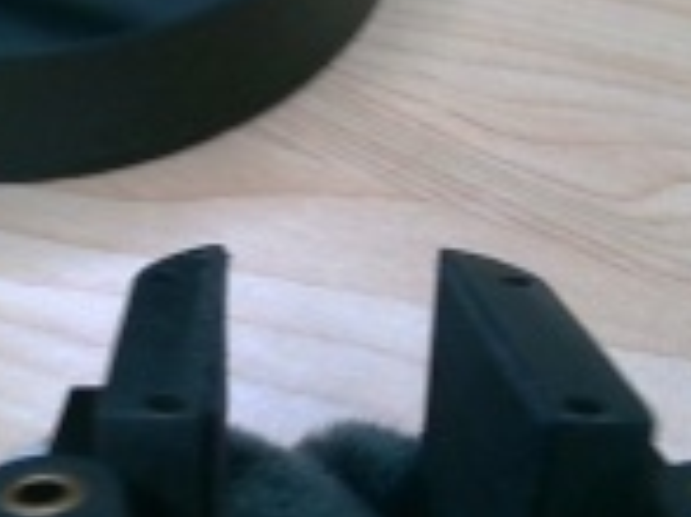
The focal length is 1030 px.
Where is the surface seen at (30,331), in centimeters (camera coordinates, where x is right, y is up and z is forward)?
(-5.2, -1.2, 16.3)

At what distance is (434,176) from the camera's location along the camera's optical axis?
0.612 feet

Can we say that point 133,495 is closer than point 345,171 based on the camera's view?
Yes

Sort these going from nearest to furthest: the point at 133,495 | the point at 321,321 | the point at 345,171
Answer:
the point at 133,495, the point at 321,321, the point at 345,171

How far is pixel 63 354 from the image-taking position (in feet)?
0.526

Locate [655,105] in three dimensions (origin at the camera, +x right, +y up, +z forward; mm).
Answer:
(57, 28, 199)

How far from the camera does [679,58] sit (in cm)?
20.8

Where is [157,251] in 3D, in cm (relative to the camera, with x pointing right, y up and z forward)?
(-3.3, 0.1, 17.4)

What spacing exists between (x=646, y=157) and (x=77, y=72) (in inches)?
4.00

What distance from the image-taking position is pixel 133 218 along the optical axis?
0.586 feet

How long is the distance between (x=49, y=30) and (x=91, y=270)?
0.210ft

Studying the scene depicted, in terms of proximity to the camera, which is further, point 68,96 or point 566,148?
point 566,148

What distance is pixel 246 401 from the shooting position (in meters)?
0.156

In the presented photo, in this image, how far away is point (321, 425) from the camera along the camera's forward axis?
15.4 centimetres

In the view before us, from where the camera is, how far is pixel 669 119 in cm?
19.7

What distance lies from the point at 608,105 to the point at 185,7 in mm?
87

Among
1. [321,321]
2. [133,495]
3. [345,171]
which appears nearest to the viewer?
[133,495]

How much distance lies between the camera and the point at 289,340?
0.536ft

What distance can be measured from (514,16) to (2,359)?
12.4cm

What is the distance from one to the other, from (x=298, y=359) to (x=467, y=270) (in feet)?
0.218

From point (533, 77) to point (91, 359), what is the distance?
0.102 meters

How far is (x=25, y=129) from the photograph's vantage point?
172 millimetres
